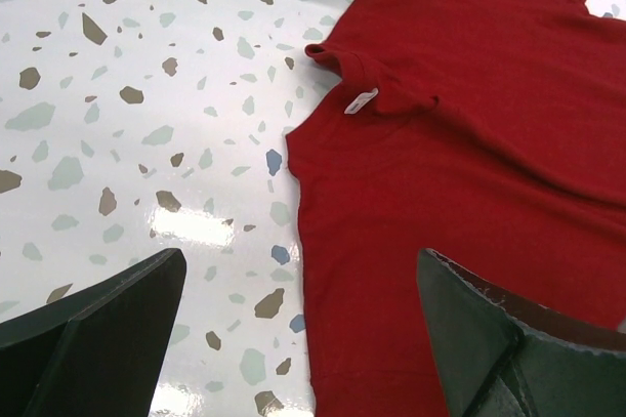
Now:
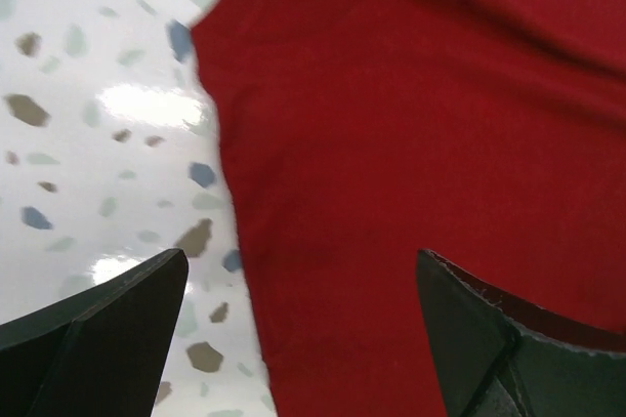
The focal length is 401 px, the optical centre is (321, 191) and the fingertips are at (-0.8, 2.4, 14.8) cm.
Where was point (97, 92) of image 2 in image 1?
[216, 191]
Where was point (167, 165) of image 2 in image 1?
[257, 245]
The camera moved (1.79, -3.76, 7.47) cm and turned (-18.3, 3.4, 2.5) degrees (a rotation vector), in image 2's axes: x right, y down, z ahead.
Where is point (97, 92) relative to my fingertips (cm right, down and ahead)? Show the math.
In image 1: (216, 191)
Lens distortion: small
Without the rotation = (216, 191) rotated by (18.3, -3.4, -2.5) degrees = (181, 63)
Parallax in x = 181 - 97 = 84 px
Pixels from centre = 181 - 321 = -140 px
Depth = (focal length * move right - pixels from centre * move ahead) / parallax = (401 * 1.79 - (-140) * 7.47) / 84 = (717.79 - (-1045.8)) / 84 = 1763.59 / 84 = 21.0 cm
Right of the camera = (x - centre x) * depth / focal length = (97 - 321) * 21.0 / 401 = -11.7 cm
Down from the camera = (y - centre y) * depth / focal length = (92 - 191) * 21.0 / 401 = -5.2 cm
Offset = (right, down, depth) - fingertips = (-11.7, -5.2, 21.0) - (-0.8, 2.4, 14.8) = (-10.9, -7.6, 6.2) cm
Between the fingers? no
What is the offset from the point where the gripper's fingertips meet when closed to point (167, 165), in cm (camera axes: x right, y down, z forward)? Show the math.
In image 1: (257, 245)
Lens distortion: small
Without the rotation = (257, 245) rotated by (18.3, -3.4, -2.5) degrees = (231, 119)
Parallax in x = 231 - 167 = 64 px
Pixels from centre = 231 - 321 = -90 px
Depth = (focal length * move right - pixels from centre * move ahead) / parallax = (401 * 1.79 - (-90) * 7.47) / 64 = (717.79 - (-672.3)) / 64 = 1390.09 / 64 = 21.7 cm
Right of the camera = (x - centre x) * depth / focal length = (167 - 321) * 21.7 / 401 = -8.3 cm
Down from the camera = (y - centre y) * depth / focal length = (165 - 191) * 21.7 / 401 = -1.4 cm
Offset = (right, down, depth) - fingertips = (-8.3, -1.4, 21.7) - (-0.8, 2.4, 14.8) = (-7.5, -3.8, 6.9) cm
Between the fingers? no
